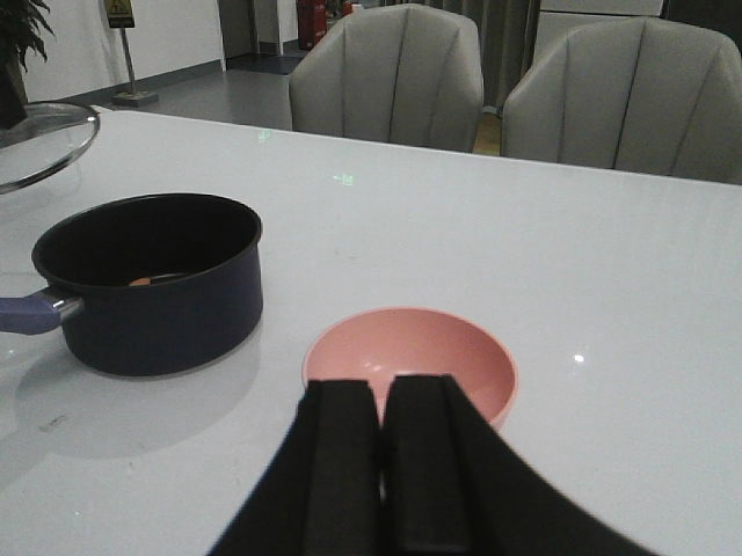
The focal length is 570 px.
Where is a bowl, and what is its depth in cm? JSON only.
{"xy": [379, 344], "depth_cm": 41.2}
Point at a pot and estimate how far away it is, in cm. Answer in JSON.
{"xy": [153, 292], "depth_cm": 39.3}
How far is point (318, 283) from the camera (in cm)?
55.8
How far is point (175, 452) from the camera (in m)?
0.372
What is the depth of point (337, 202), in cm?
74.2
